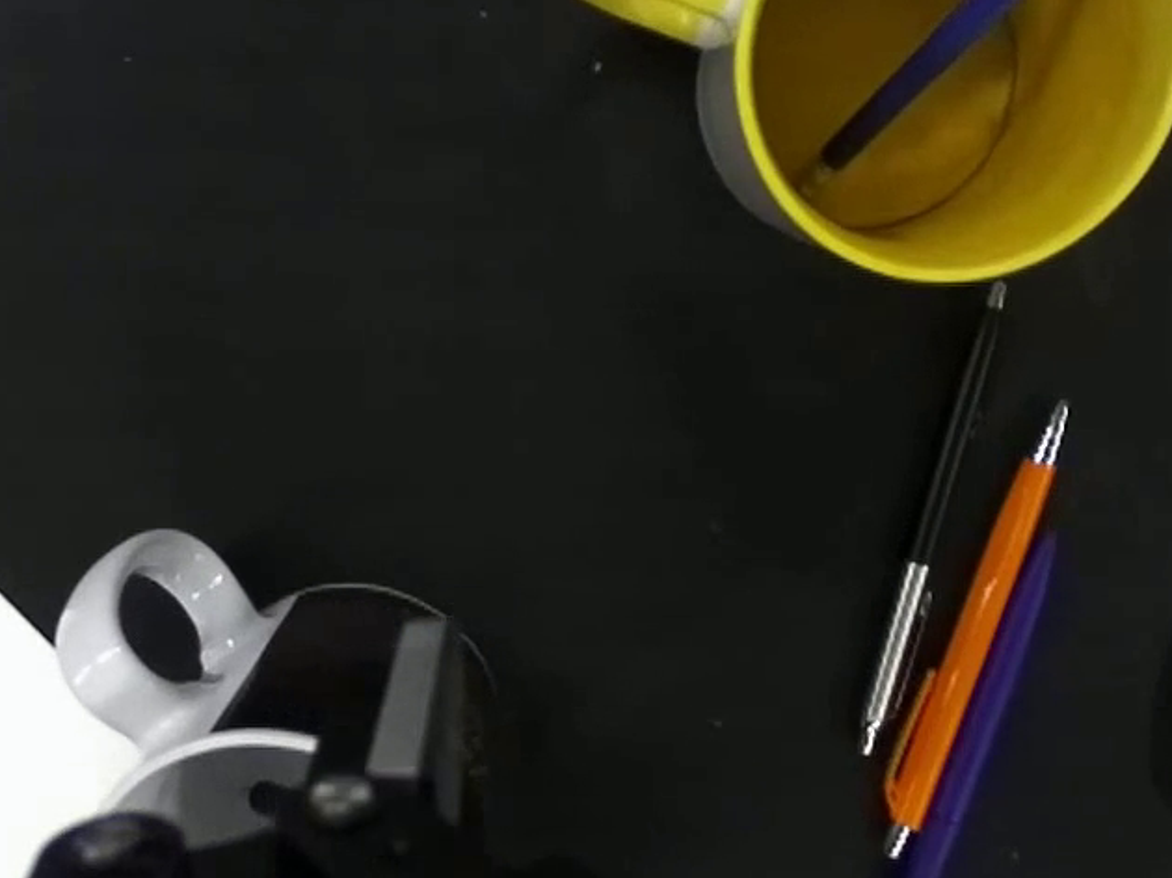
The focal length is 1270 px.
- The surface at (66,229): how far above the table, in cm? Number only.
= 0.0
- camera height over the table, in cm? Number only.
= 34.4
